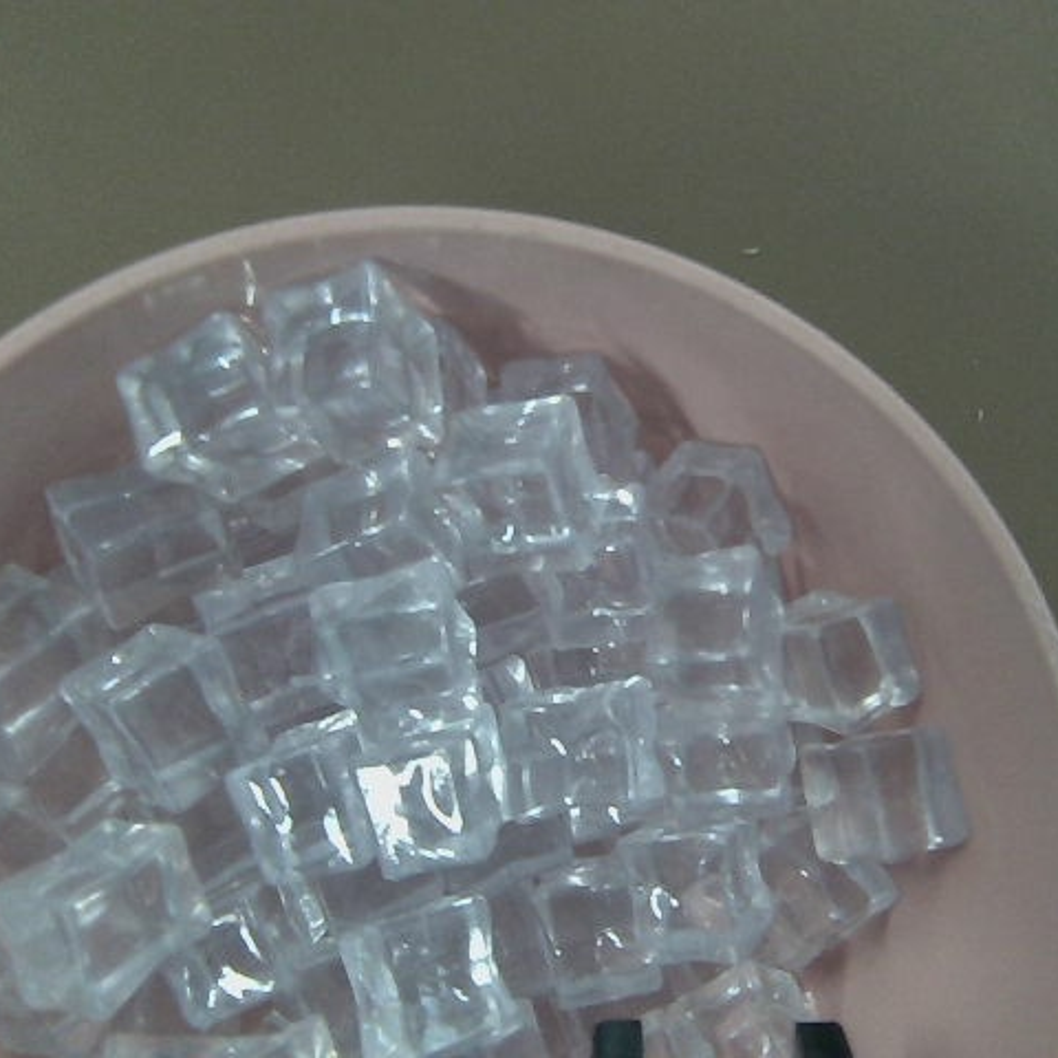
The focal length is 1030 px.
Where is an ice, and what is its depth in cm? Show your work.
Pixel: (882, 792)
Opposite edges: (809, 812), (956, 783)
Apparent size = sqrt((956 - 809)^2 + (812 - 783)^2) = 150 px
Actual size: about 2.8 cm
Depth = focal length * actual size / apparent size = 1030 * 2.8 / 150 = 19.2 cm
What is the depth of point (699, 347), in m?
0.169
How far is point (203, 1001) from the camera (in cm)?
18.0
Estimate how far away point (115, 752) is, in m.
0.171
